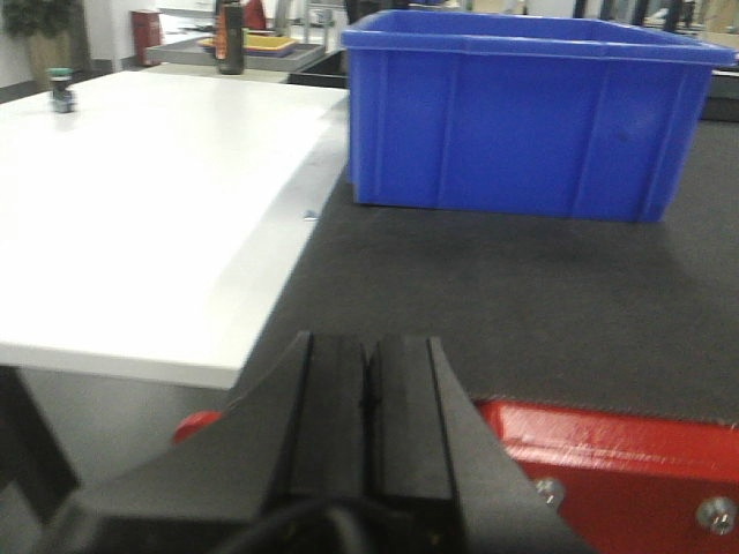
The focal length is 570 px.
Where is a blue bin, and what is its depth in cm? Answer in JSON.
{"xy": [562, 118], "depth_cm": 52.6}
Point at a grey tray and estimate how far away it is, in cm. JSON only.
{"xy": [173, 52], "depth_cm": 134.5}
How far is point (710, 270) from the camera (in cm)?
48.6
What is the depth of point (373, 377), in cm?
10.3
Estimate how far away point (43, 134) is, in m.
0.84
